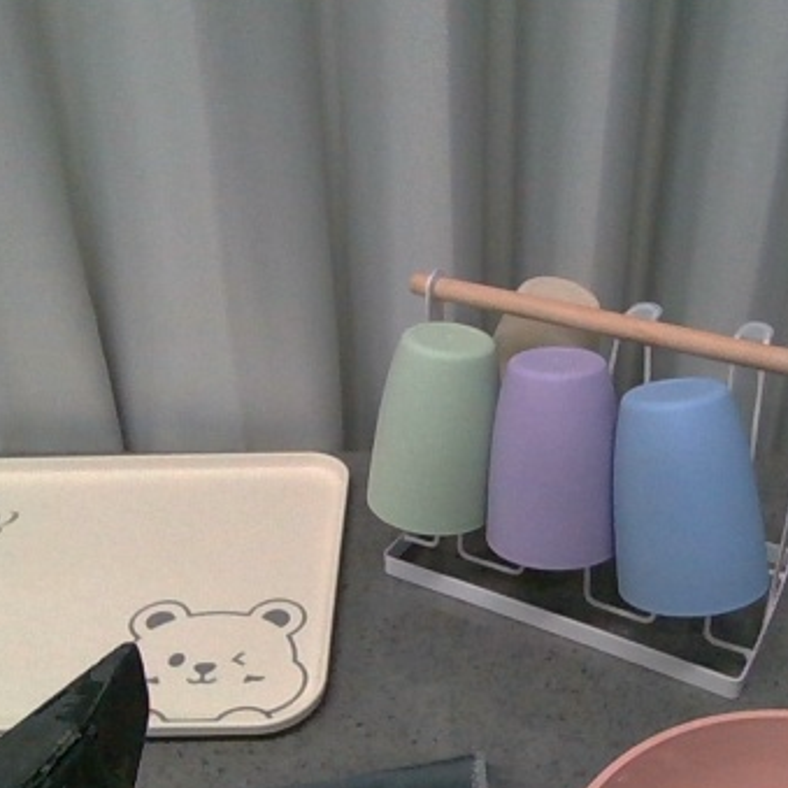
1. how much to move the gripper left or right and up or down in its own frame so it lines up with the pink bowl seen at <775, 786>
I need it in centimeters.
12.8 centimeters to the right; 22.7 centimeters down.
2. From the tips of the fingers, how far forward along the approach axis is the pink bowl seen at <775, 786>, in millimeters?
177 millimeters.
